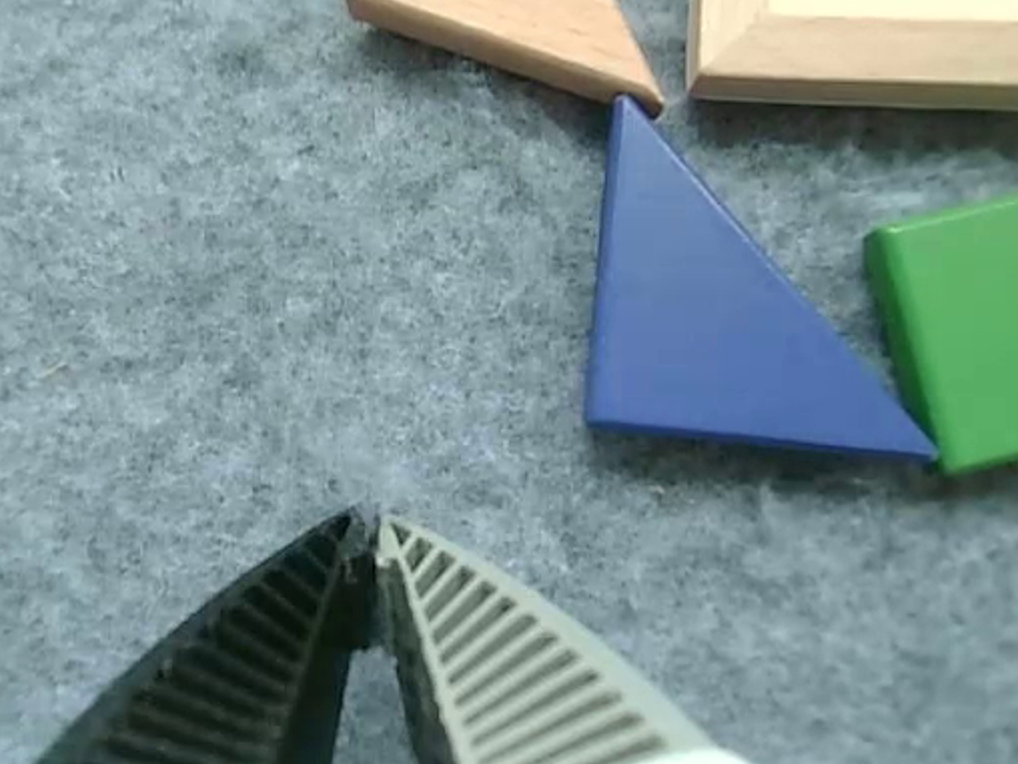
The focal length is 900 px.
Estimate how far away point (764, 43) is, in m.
0.125
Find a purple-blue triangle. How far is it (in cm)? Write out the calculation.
Pixel: (706, 347)
Opposite edges: (608, 426), (780, 273)
Apparent size = √((780 − 608)² + (426 − 273)²) = 230 px
True size ≈ 3.1 cm
Distance from the camera = focal length × true size ÷ apparent size = 900 × 3.1 ÷ 230 = 12.1 cm
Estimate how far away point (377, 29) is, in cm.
13.8
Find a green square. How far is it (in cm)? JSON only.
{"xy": [970, 281], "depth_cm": 12.1}
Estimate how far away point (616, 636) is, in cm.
13.0
